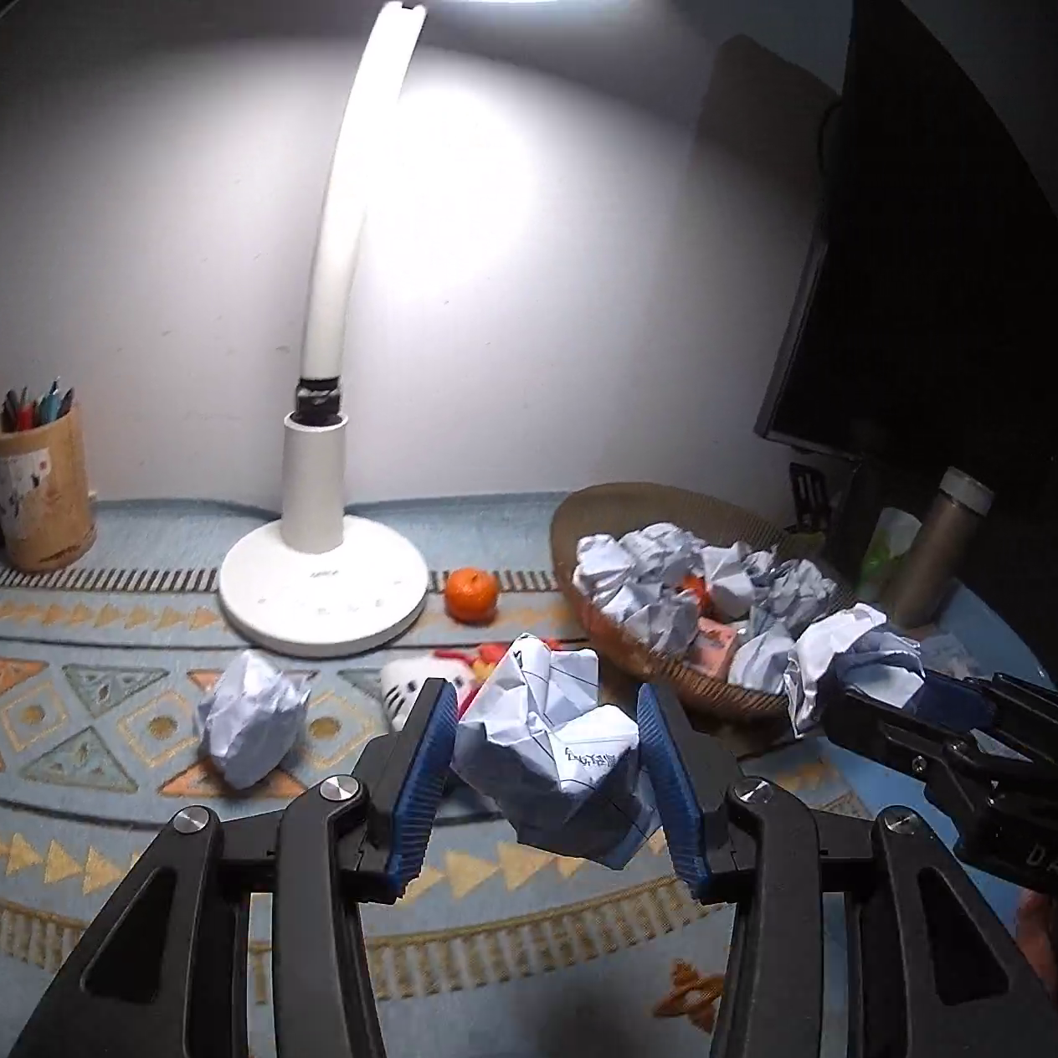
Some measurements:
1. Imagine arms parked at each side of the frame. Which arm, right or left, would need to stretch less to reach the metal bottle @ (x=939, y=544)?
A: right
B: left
A
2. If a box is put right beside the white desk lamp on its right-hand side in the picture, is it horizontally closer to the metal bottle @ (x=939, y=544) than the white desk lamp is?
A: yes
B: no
A
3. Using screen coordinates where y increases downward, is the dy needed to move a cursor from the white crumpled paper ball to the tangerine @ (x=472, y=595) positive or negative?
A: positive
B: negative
B
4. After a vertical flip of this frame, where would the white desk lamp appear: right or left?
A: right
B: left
B
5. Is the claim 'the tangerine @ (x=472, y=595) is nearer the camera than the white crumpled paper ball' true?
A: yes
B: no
B
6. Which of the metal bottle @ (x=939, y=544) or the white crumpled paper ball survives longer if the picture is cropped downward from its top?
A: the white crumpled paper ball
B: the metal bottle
A
